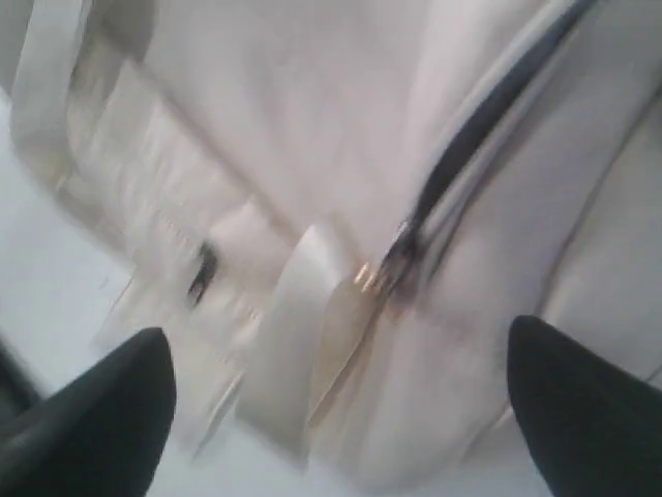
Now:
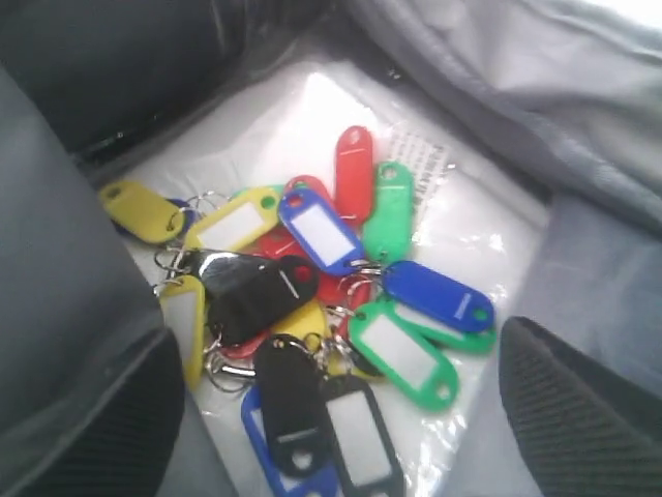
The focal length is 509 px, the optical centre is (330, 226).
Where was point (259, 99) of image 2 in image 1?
out of view
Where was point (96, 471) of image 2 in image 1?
on the gripper
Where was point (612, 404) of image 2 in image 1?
on the gripper
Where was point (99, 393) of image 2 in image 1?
on the gripper
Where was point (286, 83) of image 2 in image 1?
out of view
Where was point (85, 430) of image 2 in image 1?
on the gripper
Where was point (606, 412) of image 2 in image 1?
on the gripper
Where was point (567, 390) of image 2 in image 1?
on the gripper
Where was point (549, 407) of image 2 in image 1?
on the gripper
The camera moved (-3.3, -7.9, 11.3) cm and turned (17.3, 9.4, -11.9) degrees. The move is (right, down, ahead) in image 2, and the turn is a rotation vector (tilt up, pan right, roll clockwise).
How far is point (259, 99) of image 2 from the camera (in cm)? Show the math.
Match in image 1: out of view, so can't triangulate
Estimated depth: about 25.7 cm
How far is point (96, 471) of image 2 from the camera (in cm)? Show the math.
Match in image 1: it moves with the camera, so can't triangulate
Estimated depth: about 8.2 cm
